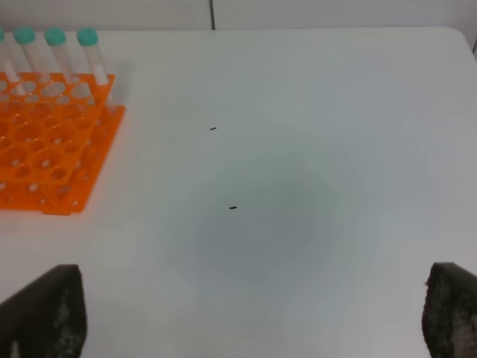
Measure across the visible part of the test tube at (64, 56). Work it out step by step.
Actual size ≈ 6.6 cm
Edges: (51, 28), (76, 81)
Apparent size = √((76 - 51)² + (81 - 28)²) = 59 px
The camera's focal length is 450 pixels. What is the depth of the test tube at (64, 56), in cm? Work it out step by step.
Depth = focal length · actual size / apparent size = 450 · 6.6 / 59 = 50.3 cm
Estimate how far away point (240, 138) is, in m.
0.545
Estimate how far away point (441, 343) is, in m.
0.106
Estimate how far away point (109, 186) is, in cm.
49.9
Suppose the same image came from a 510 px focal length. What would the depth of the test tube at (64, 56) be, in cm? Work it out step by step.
Depth = focal length · actual size / apparent size = 510 · 6.6 / 59 = 57.1 cm
